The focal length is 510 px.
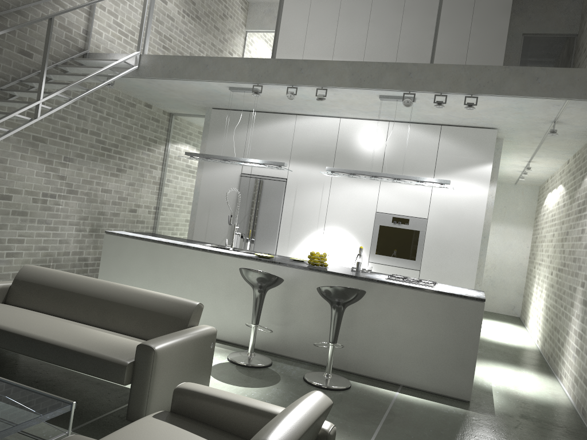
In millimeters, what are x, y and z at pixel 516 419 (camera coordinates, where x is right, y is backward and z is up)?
(1959, -4473, -1753)

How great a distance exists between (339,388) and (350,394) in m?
0.11

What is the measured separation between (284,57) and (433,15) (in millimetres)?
2840

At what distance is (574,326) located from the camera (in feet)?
18.7

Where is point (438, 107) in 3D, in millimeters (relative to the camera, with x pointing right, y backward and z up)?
(1533, -5363, 1188)

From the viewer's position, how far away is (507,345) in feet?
26.0

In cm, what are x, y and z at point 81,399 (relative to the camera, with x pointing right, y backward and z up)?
(-147, -353, -125)

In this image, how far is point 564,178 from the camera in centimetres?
805

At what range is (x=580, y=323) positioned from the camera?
5.41 meters

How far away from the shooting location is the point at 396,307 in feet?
16.4

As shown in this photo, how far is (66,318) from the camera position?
4.15m

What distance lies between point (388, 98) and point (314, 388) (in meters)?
3.26

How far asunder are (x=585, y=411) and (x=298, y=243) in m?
4.01

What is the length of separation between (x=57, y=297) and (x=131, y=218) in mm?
4271

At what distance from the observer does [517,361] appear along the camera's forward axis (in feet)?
22.5

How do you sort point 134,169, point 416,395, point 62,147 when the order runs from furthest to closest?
point 134,169, point 62,147, point 416,395

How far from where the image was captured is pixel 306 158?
7393 millimetres

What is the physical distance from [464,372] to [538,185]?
8029 mm

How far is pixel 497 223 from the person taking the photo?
38.6 ft

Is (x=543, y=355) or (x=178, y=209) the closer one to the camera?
(x=543, y=355)

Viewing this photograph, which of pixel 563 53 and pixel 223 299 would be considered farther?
pixel 563 53

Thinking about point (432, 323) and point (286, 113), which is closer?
point (432, 323)

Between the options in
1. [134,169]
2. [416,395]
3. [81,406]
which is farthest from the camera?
[134,169]
